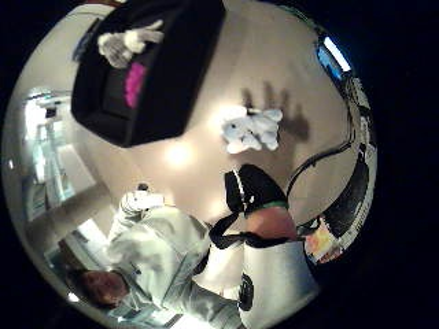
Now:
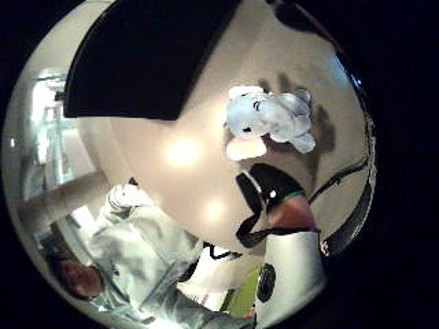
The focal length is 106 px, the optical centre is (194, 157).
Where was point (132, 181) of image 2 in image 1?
[141, 187]
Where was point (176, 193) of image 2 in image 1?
[185, 191]
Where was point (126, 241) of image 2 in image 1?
[143, 241]
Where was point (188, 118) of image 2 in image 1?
[189, 136]
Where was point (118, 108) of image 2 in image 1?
[152, 141]
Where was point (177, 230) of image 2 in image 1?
[187, 224]
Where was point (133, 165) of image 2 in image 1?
[147, 173]
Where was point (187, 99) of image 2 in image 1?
[187, 123]
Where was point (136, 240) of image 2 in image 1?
[152, 239]
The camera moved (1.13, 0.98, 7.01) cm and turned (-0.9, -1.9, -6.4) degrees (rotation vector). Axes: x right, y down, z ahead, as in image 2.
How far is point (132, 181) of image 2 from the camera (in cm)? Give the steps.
In image 1: (141, 187)
Lens distortion: too large to triangulate
Depth ≈ 43.7 cm
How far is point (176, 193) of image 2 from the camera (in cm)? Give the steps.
In image 1: (185, 191)
Lens distortion: small
With the camera's turn undone = (185, 191) rotated by (0.9, 1.9, 6.4) degrees = (185, 188)
Parallax in x = 185 − 176 = 9 px, too small to triangulate
Depth ≈ 19.8 cm
